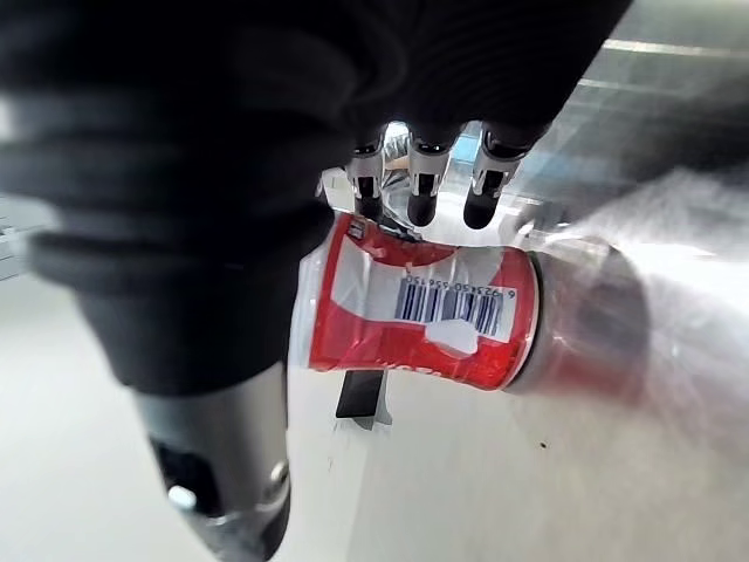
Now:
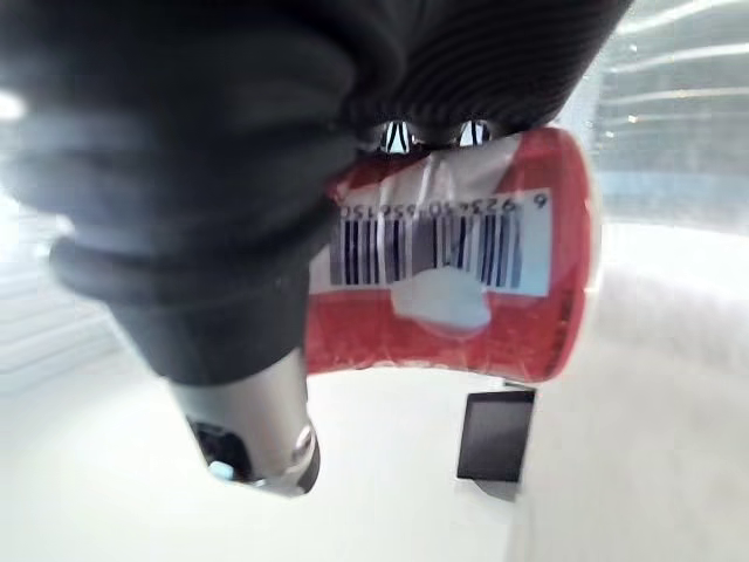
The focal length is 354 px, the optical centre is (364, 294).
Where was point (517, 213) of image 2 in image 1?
moved
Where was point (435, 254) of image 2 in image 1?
moved
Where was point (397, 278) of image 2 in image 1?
moved
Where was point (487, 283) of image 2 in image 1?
moved
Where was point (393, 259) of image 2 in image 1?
moved
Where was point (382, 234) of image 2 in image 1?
moved
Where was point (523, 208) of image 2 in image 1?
moved
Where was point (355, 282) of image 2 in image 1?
moved
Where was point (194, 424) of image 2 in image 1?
on the gripper
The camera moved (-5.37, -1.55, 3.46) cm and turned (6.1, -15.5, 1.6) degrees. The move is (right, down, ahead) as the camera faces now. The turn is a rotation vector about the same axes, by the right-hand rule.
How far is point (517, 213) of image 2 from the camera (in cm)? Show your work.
Same point in image 1: it moved, so can't triangulate
Depth ~ 8.0 cm
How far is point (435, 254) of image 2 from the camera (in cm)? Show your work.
Same point in image 1: it moved, so can't triangulate
Depth ~ 8.6 cm
